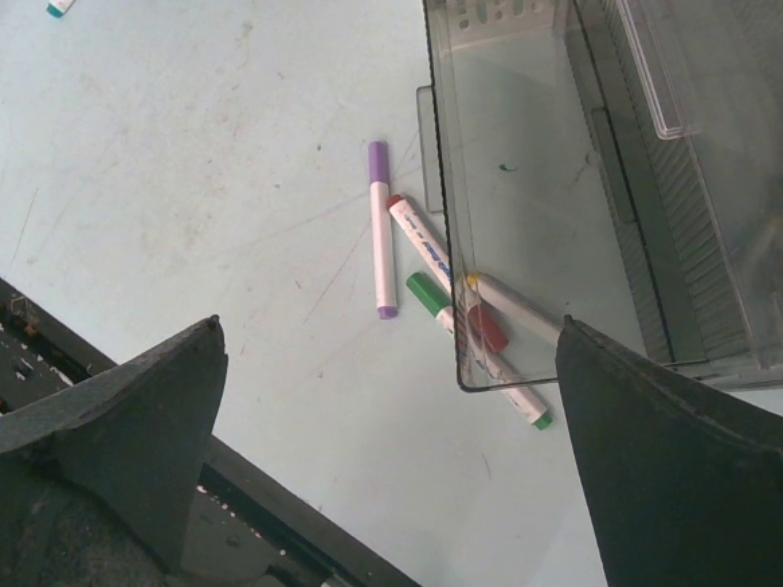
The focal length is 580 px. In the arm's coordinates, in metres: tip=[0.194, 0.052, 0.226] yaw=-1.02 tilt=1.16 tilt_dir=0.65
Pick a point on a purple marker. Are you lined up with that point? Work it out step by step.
Purple marker: at (376, 149)
Spot straight below the gripper: (466, 381)
Gap right in the picture ≈ -0.056 m
Gap up in the picture ≈ 0.157 m
Picture right, in the arm's axes = (cos(yaw), sin(yaw)) = (cos(-1.02), sin(-1.02)) = (0.523, -0.852)
Picture up, in the arm's axes = (-sin(yaw), cos(yaw)) = (0.852, 0.523)
Move = gap right × picture right + gap up × picture up = -0.056 × (0.523, -0.852) + 0.157 × (0.852, 0.523) = (0.104, 0.130) m
Target = tip + move = (0.194, 0.052) + (0.104, 0.130) = (0.298, 0.182) m
Distance to move = √(0.104² + 0.130²) = 0.166 m
Lined up (within 0.02 m)? 0.166 ≥ 0.02, so no
